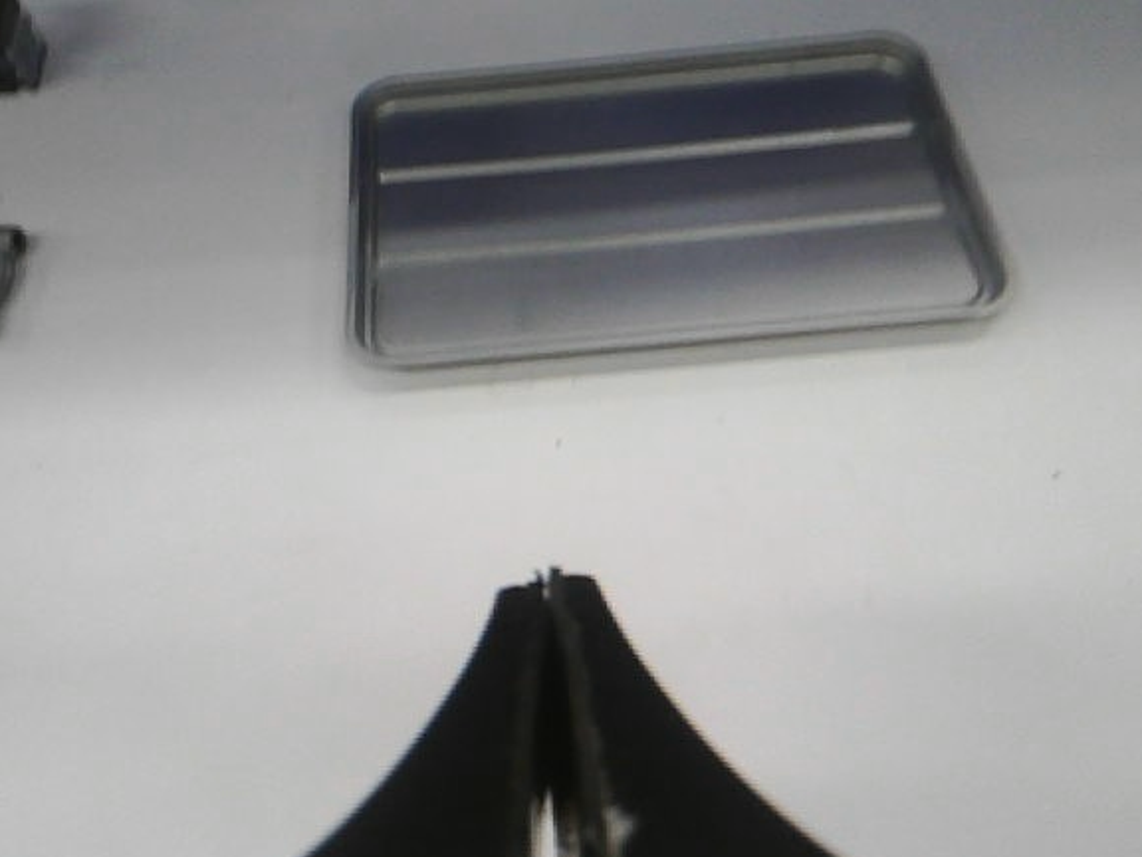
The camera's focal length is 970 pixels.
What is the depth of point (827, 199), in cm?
37.4
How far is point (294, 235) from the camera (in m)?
0.384
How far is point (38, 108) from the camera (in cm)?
42.9
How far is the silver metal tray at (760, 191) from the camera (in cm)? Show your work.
True size ≈ 23.4 cm
Edges: (353, 228), (967, 173)
Size in the image = √((967 - 353)² + (228 - 173)²) = 616 px
Depth = focal length · true size / size in the image = 970 · 23.4 / 616 = 36.8 cm
